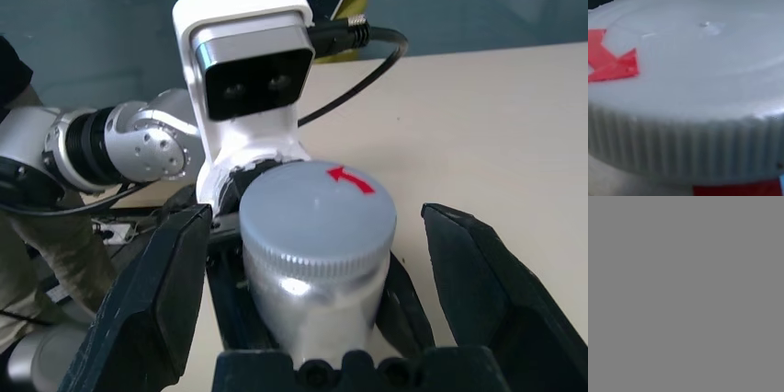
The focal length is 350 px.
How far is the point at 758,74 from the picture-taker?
6.2 cm

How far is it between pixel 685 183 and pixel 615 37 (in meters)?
0.034

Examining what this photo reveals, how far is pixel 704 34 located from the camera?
0.074 metres

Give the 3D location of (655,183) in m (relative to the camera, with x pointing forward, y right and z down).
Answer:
(0.062, -0.005, 0.015)

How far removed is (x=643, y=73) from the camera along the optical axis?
0.063 metres

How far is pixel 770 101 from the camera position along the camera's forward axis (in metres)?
0.056

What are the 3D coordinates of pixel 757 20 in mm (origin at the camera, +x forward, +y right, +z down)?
(79, 16, -17)

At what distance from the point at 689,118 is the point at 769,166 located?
1.6cm

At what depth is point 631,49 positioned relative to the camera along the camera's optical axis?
0.069 metres

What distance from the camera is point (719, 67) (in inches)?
2.52

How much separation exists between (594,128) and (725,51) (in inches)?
1.13

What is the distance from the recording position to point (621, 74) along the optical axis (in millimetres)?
62

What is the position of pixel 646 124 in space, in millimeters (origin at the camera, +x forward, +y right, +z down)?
(55, -6, 4)

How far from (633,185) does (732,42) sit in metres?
0.034

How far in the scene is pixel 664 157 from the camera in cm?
5.7

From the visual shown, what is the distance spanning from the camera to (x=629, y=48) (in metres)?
0.070

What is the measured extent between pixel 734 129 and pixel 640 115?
1.5 centimetres
